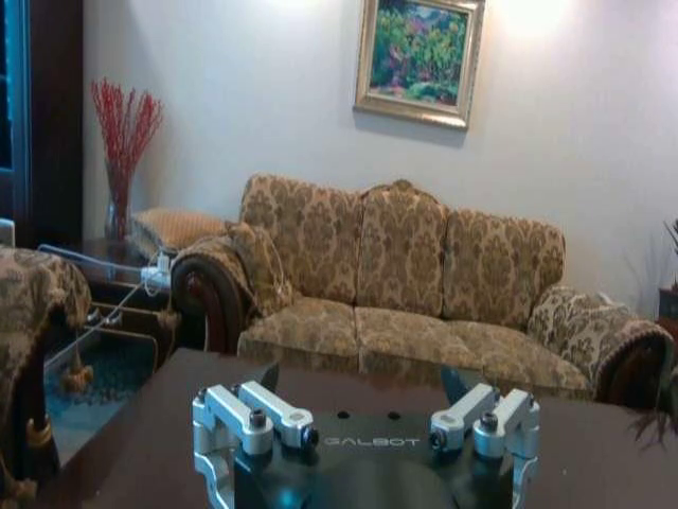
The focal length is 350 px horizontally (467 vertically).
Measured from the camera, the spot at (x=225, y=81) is 230.8 centimetres away.
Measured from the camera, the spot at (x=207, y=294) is 150.3 centimetres away.
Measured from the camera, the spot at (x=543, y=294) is 210.4 centimetres away.
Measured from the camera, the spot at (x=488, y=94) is 233.7 centimetres away.
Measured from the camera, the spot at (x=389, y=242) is 212.2 centimetres away.
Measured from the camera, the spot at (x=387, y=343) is 154.7 centimetres away.
